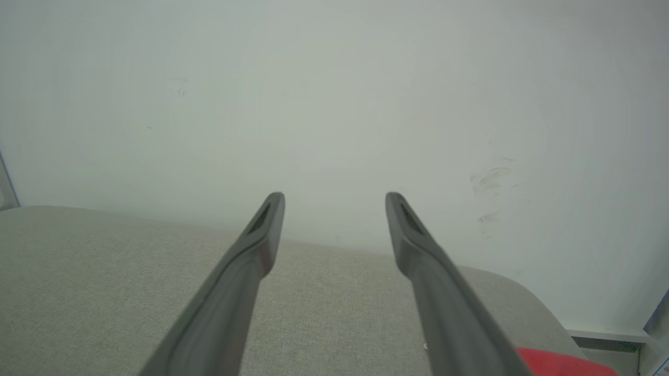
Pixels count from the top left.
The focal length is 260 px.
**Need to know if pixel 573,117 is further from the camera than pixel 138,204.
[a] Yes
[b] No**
[b] No

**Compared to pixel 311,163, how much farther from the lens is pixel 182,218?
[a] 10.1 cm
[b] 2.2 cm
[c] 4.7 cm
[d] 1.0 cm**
[a] 10.1 cm

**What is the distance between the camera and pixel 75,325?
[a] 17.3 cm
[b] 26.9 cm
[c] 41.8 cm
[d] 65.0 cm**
[b] 26.9 cm

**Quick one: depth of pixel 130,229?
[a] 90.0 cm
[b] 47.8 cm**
[b] 47.8 cm

